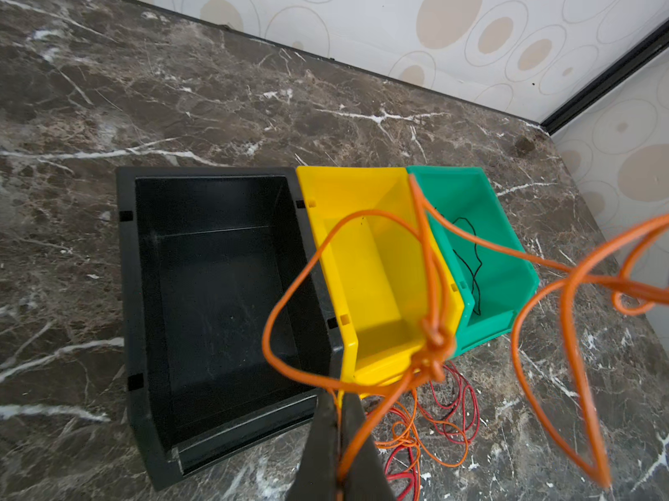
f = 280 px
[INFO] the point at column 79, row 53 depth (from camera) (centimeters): 28.6
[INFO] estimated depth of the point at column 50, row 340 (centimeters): 19.6
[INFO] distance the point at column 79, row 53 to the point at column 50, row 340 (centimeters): 26.7
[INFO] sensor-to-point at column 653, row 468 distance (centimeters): 36.6
